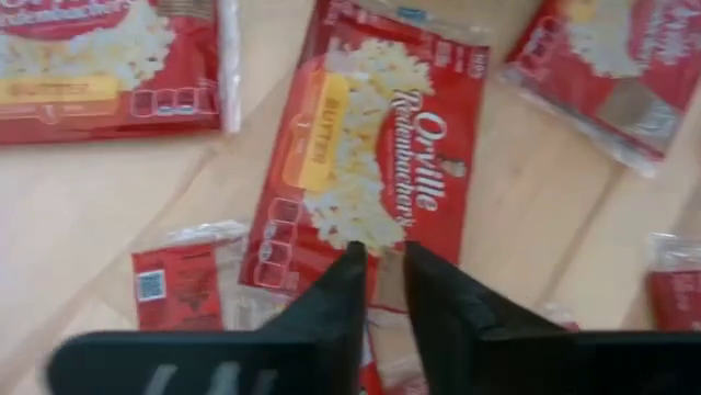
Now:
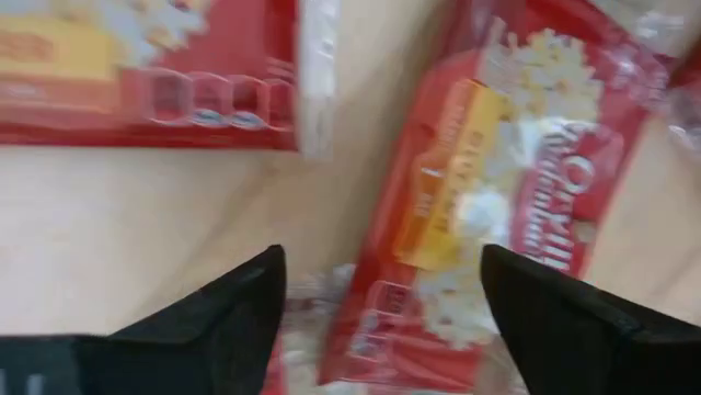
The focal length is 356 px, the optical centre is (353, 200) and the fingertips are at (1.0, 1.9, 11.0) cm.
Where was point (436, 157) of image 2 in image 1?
[304, 115]
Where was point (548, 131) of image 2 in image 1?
[391, 96]
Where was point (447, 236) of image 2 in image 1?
[323, 166]
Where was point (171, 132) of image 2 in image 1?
[146, 122]
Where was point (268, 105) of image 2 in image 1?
[197, 100]
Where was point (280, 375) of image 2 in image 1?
[215, 275]
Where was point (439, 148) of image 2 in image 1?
[307, 110]
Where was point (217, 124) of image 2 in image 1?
[169, 113]
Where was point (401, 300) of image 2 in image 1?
[294, 212]
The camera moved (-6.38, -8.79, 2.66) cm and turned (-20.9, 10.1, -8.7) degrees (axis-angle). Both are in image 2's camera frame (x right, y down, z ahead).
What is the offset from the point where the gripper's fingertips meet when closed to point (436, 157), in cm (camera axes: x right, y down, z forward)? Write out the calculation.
In image 1: (304, 115)
Lens distortion: small
Corrected for the turn = (304, 115) rotated by (20.9, -10.1, 8.7) degrees = (250, -65)
Shift in y = -65 − 157 = -222 px
Pixels from centre = -65 − 200 = -265 px
Depth = (focal length × move down − pixels from centre × move ahead) / shift = (356 × (-8.79) − (-265) × 2.66) / (-222) = (-3129.24 − (-704.9)) / (-222) = -2424.34 / (-222) = 10.9 cm
Right of the camera = (x − centre x) × depth / focal length = (436 − 353) × 10.9 / 356 = 2.5 cm
Down from the camera = (y − centre y) × depth / focal length = (157 − 200) × 10.9 / 356 = -1.3 cm
From the fingertips = (right, down, depth) − fingertips = (2.5, -1.3, 10.9) − (1.0, 1.9, 11.0) = (1.5, -3.2, -0.1) cm
Between the fingers? no
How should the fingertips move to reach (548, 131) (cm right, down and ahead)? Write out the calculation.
In image 1: (391, 96)
Lens distortion: small
Corrected for the turn = (391, 96) rotated by (20.9, -10.1, 8.7) degrees = (358, -64)
Shift in y = -64 − 131 = -195 px
Pixels from centre = -64 − 200 = -264 px
Depth = (focal length × move down − pixels from centre × move ahead) / shift = (356 × (-8.79) − (-264) × 2.66) / (-195) = (-3129.24 − (-702.24)) / (-195) = -2427 / (-195) = 12.4 cm
Right of the camera = (x − centre x) × depth / focal length = (548 − 353) × 12.4 / 356 = 6.8 cm
Down from the camera = (y − centre y) × depth / focal length = (131 − 200) × 12.4 / 356 = -2.4 cm
From the fingertips = (right, down, depth) − fingertips = (6.8, -2.4, 12.4) − (1.0, 1.9, 11.0) = (5.8, -4.3, 1.4) cm
Between the fingers? no
